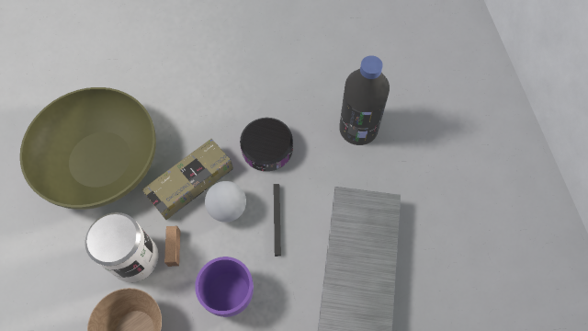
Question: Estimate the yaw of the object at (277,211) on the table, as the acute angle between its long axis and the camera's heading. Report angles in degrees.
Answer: 0

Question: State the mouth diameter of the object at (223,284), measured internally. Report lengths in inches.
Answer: 3

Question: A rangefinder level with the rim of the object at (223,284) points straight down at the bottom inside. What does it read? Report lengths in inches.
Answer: 2

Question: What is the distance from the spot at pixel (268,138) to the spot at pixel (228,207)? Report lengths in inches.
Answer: 5

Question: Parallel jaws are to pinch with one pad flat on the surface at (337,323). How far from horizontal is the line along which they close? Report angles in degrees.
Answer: 90

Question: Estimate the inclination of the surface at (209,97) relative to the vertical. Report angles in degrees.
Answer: 90

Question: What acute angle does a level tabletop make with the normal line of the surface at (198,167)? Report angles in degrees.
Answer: 90

